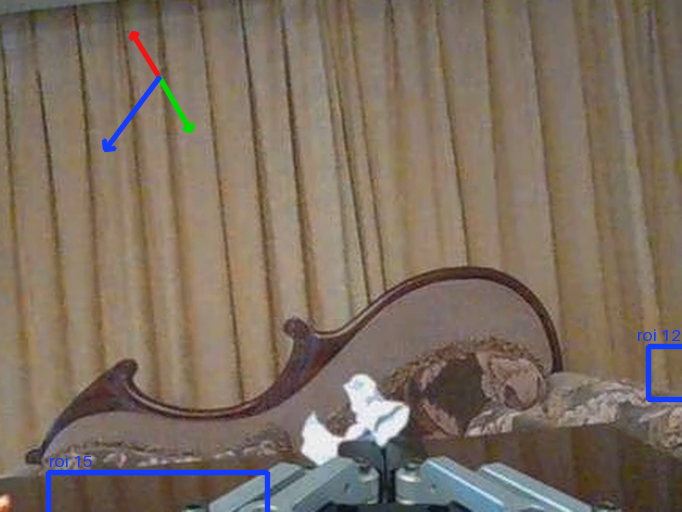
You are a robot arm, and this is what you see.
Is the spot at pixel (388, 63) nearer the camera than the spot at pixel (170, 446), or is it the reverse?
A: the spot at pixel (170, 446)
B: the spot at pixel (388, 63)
A
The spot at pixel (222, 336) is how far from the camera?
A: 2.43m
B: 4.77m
A
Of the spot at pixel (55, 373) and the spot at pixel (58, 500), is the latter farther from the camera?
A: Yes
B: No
B
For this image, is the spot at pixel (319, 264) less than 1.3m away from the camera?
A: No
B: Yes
A
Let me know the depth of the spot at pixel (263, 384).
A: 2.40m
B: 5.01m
A
